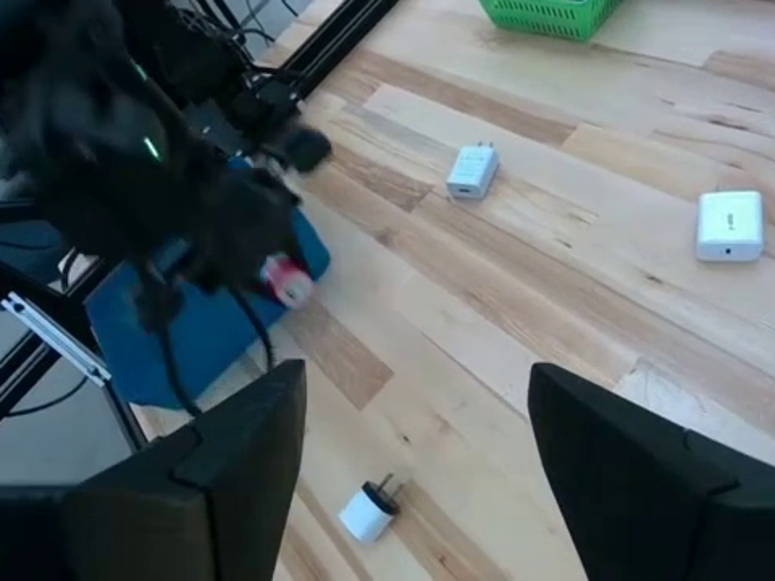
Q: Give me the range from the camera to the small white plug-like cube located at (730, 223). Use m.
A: 0.374 meters.
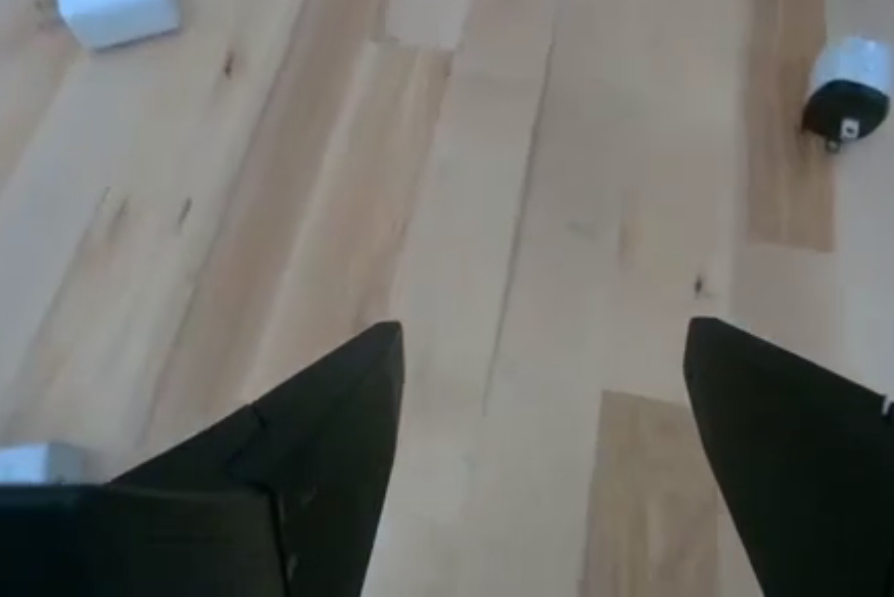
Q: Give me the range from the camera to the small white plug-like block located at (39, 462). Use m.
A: 0.216 meters.
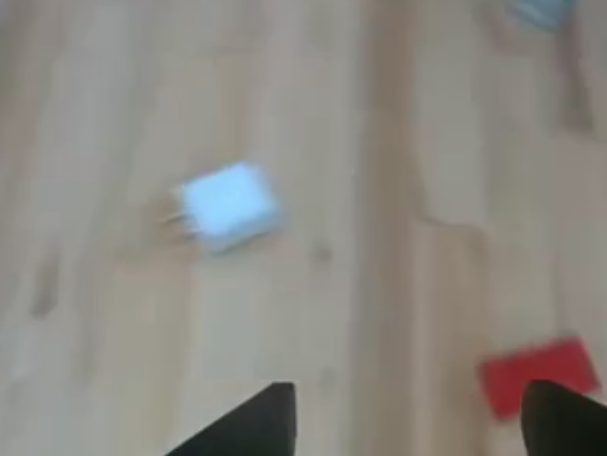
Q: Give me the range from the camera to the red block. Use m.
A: 0.334 meters.
